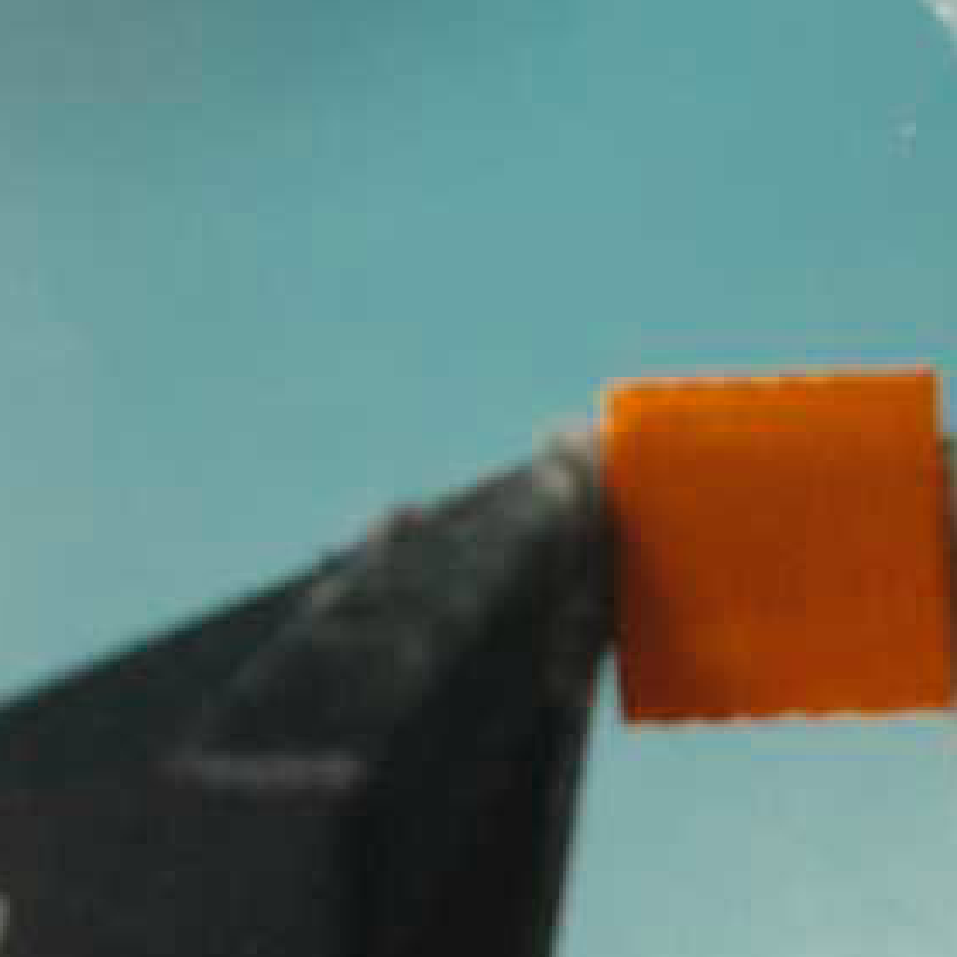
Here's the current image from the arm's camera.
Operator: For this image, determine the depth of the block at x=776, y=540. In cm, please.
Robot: Somewhere near 15.3 cm.
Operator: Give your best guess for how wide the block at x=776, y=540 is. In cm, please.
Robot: About 2.3 cm.
